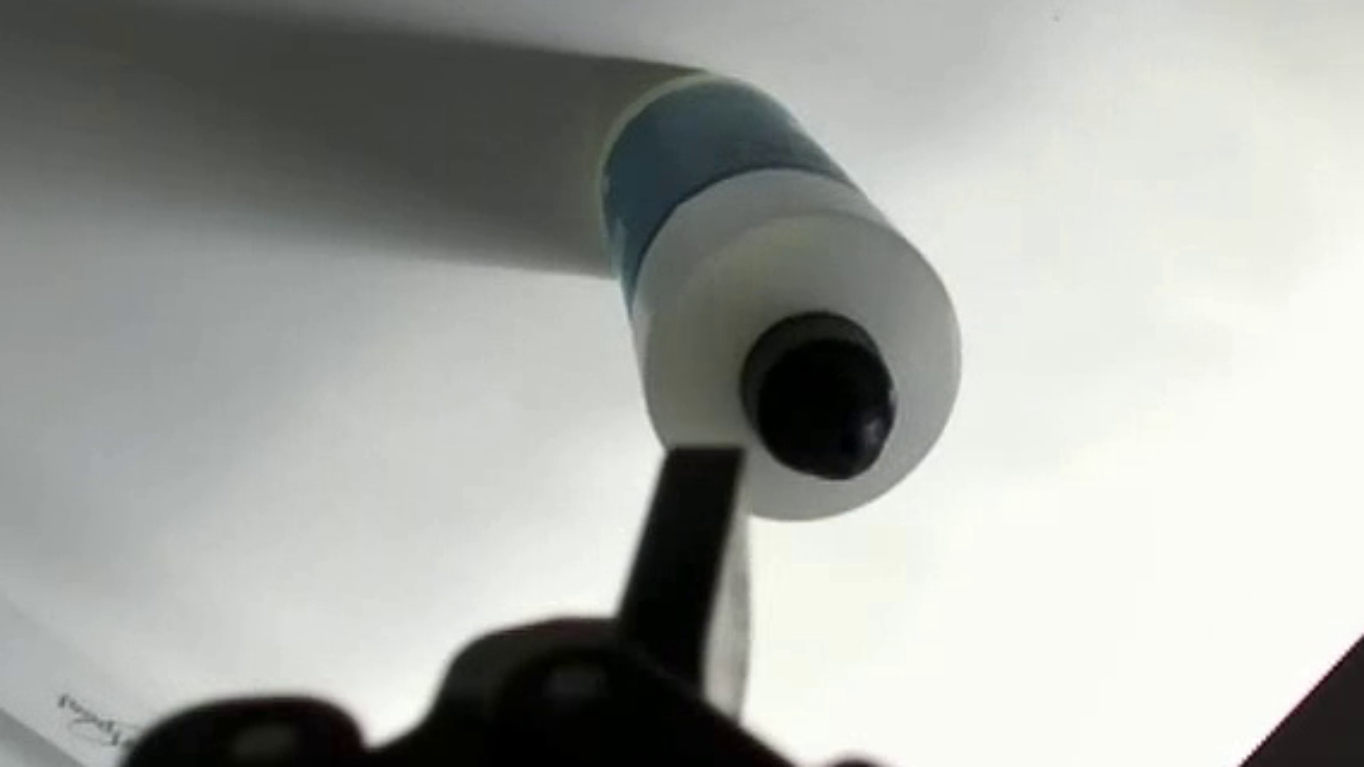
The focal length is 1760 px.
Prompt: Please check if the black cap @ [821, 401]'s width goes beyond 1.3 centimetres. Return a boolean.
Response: true

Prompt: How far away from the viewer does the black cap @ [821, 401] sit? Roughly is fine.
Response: 31 centimetres

